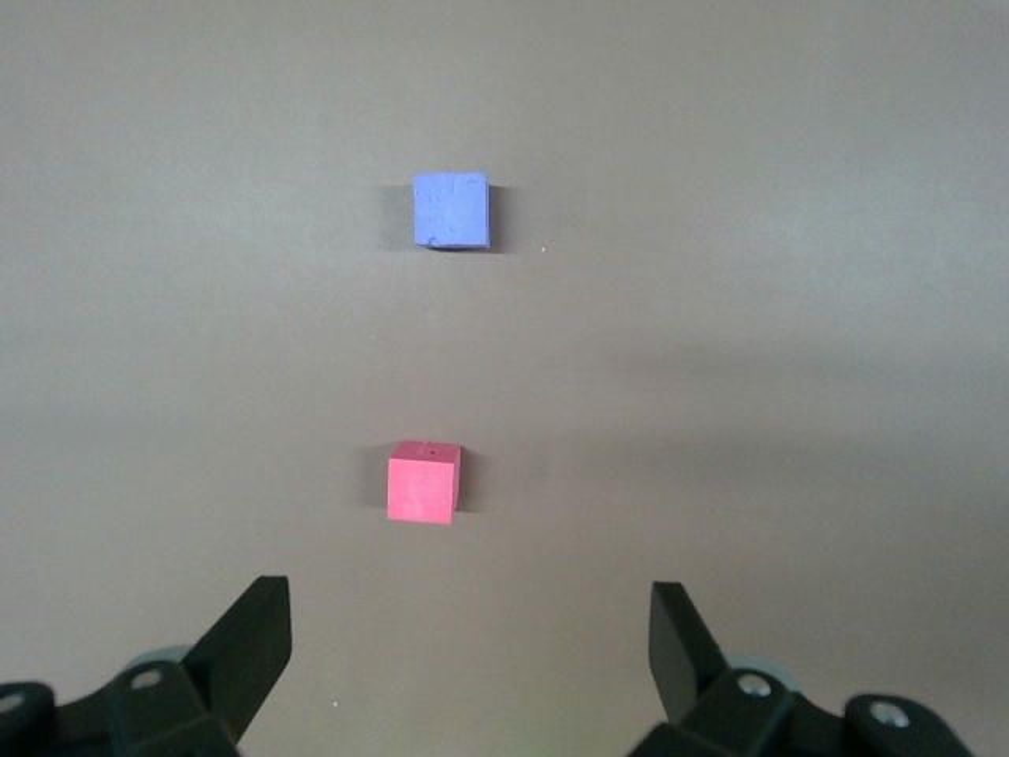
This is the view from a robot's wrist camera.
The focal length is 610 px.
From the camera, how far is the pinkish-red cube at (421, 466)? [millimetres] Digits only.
555
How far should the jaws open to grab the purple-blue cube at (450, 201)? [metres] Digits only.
0.061
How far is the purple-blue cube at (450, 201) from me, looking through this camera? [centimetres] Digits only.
51.5
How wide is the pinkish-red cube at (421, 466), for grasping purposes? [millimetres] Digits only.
63
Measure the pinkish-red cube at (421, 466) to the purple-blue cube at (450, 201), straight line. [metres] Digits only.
0.234
